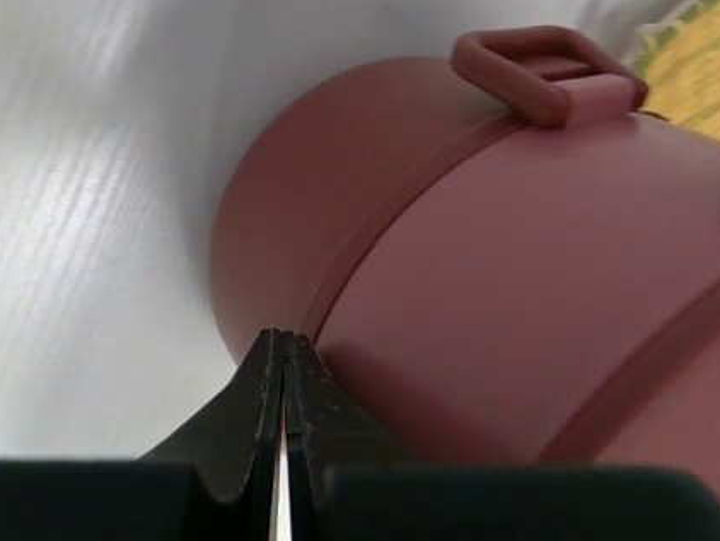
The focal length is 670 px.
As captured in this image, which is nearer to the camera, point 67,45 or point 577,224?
point 577,224

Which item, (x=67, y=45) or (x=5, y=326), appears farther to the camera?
(x=5, y=326)

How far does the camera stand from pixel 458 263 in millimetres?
141

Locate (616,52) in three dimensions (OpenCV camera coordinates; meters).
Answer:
(0.107, -0.092, 0.288)

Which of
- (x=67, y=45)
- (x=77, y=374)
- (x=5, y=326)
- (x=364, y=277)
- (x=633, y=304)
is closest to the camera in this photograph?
(x=633, y=304)

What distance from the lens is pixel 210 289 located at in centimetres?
24.3

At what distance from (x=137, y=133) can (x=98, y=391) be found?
100 mm

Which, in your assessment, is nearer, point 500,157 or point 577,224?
point 577,224

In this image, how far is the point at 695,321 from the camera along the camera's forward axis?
110mm

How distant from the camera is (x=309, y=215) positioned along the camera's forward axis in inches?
7.27

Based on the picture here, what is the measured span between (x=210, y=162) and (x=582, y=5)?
0.161 m

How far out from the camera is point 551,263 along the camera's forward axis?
0.423 feet

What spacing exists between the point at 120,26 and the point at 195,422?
14.5 cm

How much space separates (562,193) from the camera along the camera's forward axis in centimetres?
14.0

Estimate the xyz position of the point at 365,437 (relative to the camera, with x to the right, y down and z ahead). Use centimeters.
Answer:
(0.1, 2.2, 8.8)

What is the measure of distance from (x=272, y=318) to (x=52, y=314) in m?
0.088

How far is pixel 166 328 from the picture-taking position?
24.4 centimetres

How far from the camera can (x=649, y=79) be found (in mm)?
282

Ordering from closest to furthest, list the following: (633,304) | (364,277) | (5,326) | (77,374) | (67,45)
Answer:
(633,304) → (364,277) → (67,45) → (5,326) → (77,374)

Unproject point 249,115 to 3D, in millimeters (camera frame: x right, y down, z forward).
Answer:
(-38, -53, 223)

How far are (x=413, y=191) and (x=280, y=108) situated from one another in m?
0.086

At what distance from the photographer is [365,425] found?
0.303 feet
